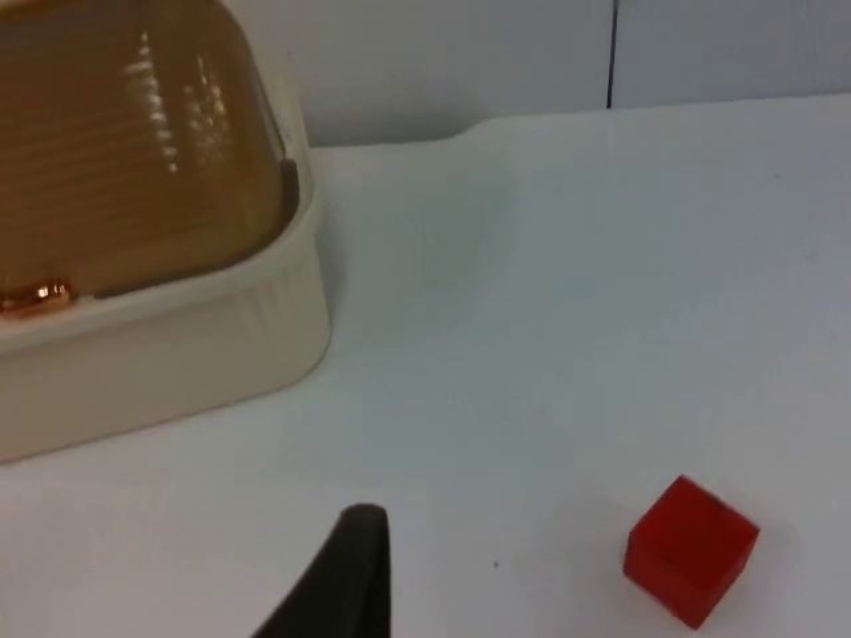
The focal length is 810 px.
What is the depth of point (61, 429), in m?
0.558
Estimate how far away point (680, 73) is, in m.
0.743
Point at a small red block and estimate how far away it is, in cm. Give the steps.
Pixel: (690, 550)
Edges: (652, 596), (722, 503)
Size in the image = √((722 − 652)² + (596 − 503)²) = 116 px
Real size ≈ 6.7 cm
Depth = focal length × real size ÷ size in the image = 810 × 6.7 ÷ 116 = 46.8 cm
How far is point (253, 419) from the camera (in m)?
0.582
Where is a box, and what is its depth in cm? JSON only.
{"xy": [160, 360], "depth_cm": 52.7}
